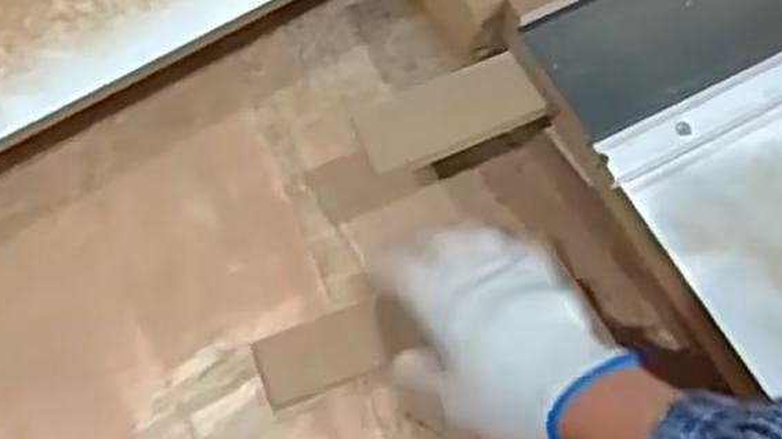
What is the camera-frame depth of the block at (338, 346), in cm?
62.6
